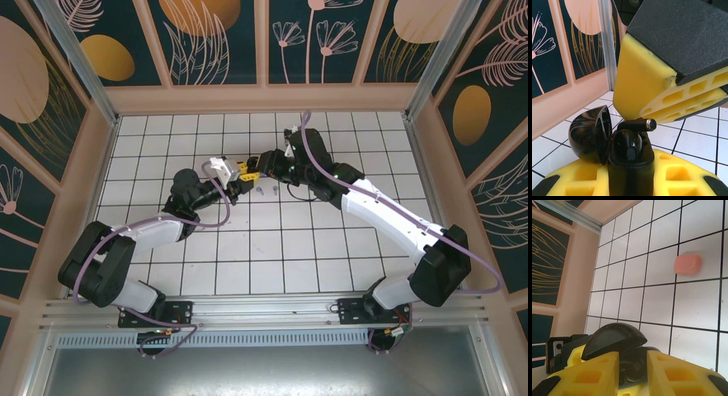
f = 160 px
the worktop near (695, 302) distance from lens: 33.7 cm.
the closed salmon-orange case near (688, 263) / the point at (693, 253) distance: 3.6 cm.
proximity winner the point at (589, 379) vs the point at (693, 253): The point at (589, 379).
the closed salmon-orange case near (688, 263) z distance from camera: 34.6 cm.
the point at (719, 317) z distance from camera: 29.7 cm.
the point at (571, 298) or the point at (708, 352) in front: The point at (708, 352).
